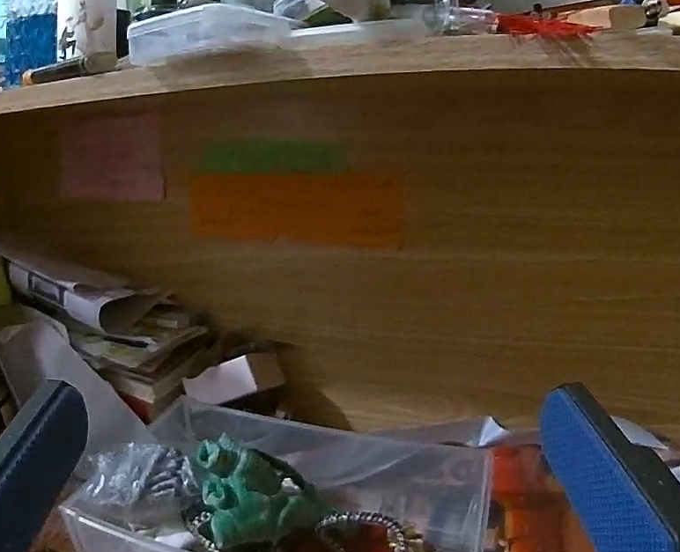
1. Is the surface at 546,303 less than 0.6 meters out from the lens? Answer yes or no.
Yes
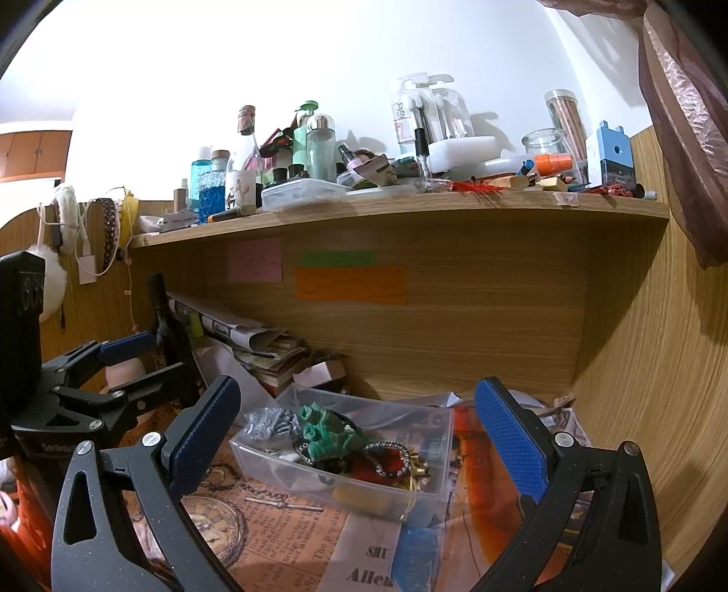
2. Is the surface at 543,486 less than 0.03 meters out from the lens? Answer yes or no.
No
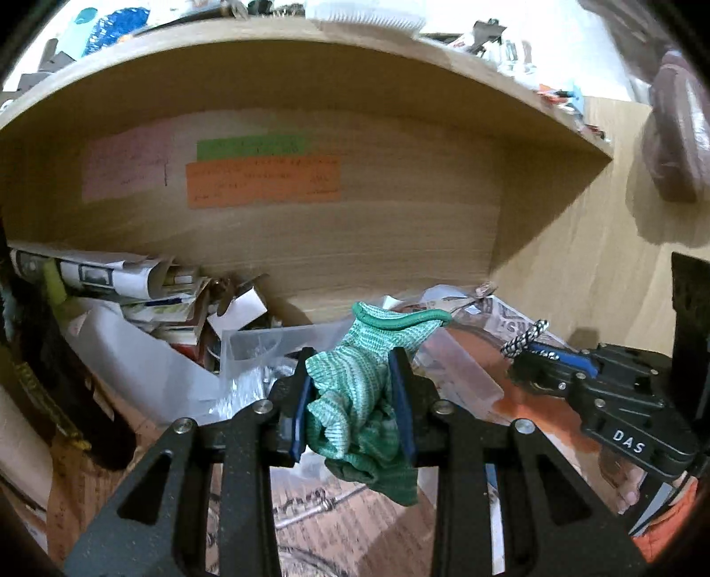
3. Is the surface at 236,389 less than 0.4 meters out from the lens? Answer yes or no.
Yes
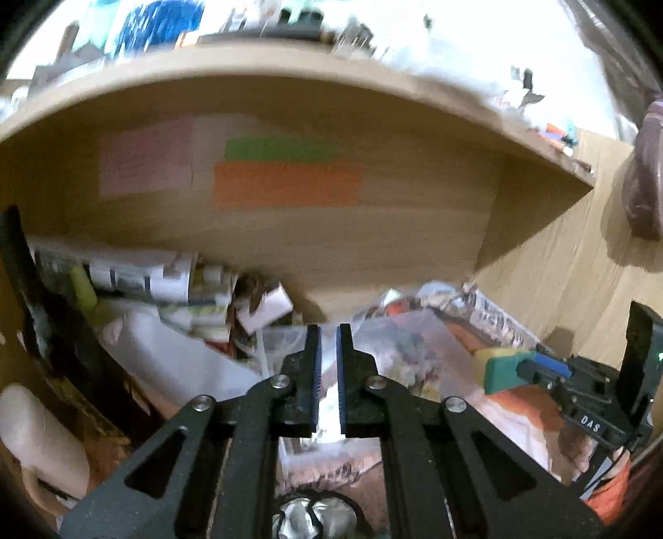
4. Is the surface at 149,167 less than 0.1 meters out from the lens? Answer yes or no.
No
